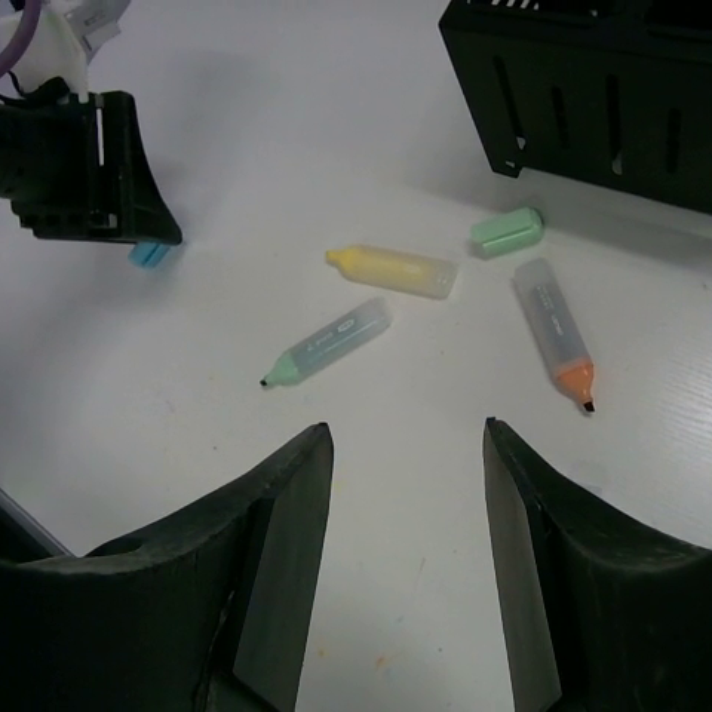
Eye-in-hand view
If the image's left-right axis were kept as is, which side of the yellow marker located at (370,266) would the green cap located at (515,230) be on: left or right?
Answer:
right
To keep a tool well away from the orange-tipped marker located at (561,344), on which side of the green marker located at (370,319) should it wait, left or right in the image?
Answer:
left
If the yellow marker located at (370,266) and the orange-tipped marker located at (561,344) were swept rightward together in the camera's view, which of the yellow marker located at (370,266) or the orange-tipped marker located at (561,344) would be at the back, liable to be bumped from behind?
Answer:
the yellow marker
Calling sorted(objects, key=lambda o: o.y) on pixel coordinates with y pointing down, which is first, the orange-tipped marker located at (561,344) or the green cap located at (515,230)?
Answer:
the green cap
With 12 o'clock as straight ahead, which is closer to the direction of the green cap located at (515,230) for a viewer at the camera looking where it looks: 9 o'clock or 3 o'clock?
Answer:
3 o'clock
